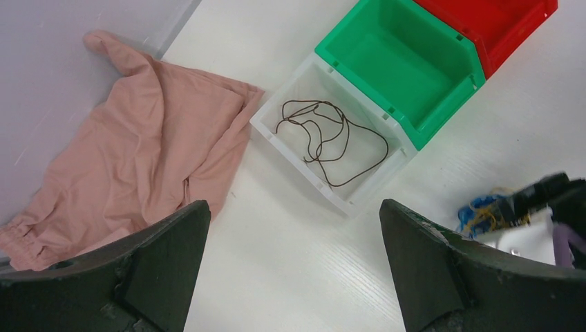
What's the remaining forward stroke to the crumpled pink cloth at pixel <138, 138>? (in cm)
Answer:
Approximately 24.1 centimeters.
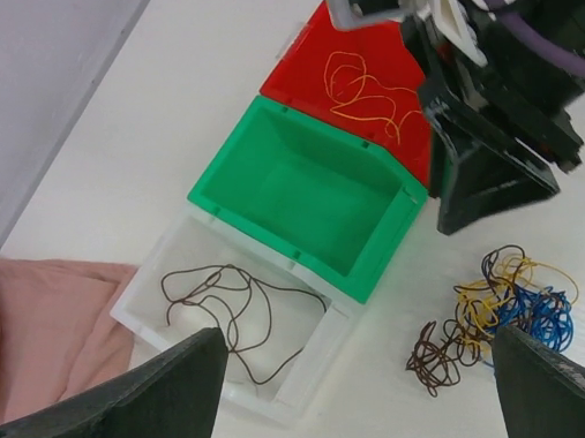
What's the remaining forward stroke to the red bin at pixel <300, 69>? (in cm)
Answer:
Approximately 38.5 centimeters.
